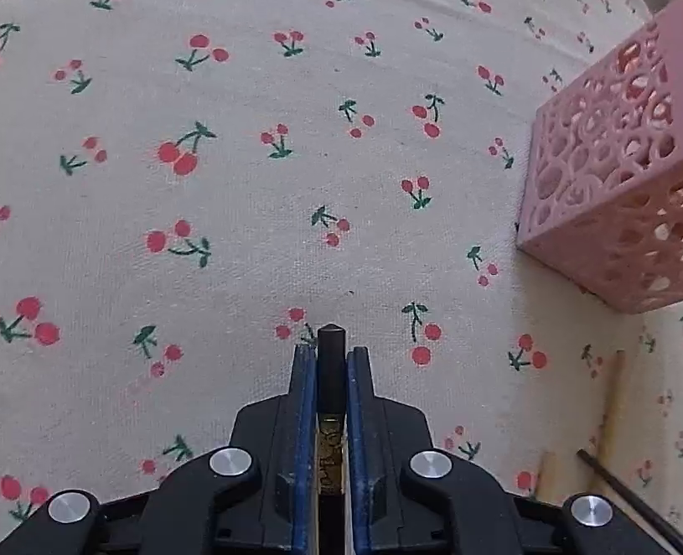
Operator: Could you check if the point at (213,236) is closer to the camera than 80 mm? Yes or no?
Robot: No.
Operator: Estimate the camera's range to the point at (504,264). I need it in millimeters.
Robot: 171 mm.
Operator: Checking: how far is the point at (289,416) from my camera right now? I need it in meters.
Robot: 0.096 m.
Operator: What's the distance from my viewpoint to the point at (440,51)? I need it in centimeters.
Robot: 18.6 cm.
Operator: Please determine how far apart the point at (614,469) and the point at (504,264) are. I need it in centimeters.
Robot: 9.3 cm.
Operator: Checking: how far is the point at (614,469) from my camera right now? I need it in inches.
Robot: 6.7 in.
